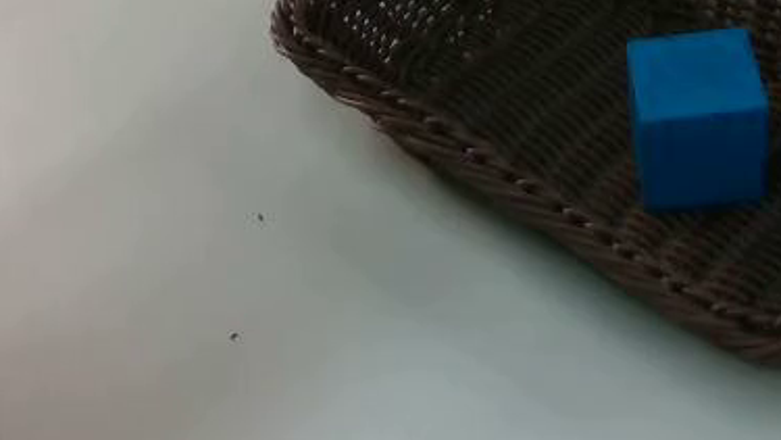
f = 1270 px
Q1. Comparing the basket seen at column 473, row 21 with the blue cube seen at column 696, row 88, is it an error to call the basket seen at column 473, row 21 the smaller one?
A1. Yes

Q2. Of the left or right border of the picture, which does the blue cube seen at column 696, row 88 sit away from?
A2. Left

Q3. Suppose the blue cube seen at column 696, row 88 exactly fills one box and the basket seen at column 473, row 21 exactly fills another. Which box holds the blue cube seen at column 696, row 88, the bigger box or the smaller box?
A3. The smaller box

